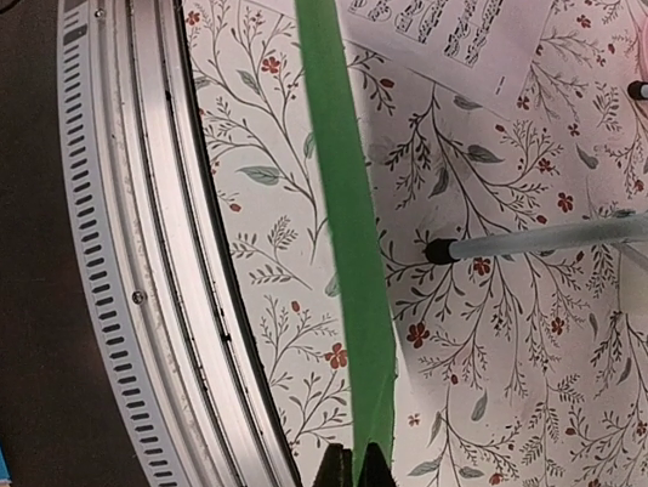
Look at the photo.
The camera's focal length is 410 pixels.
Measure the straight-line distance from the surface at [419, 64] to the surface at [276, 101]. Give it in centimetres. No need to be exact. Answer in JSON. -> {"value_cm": 12}
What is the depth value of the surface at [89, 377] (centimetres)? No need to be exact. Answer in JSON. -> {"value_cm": 31}
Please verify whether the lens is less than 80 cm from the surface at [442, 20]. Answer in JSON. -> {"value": true}
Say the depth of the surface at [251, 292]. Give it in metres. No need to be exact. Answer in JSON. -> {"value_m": 0.31}
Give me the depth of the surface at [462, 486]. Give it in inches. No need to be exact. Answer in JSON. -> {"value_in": 12}
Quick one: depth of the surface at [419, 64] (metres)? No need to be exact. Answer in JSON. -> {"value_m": 0.32}
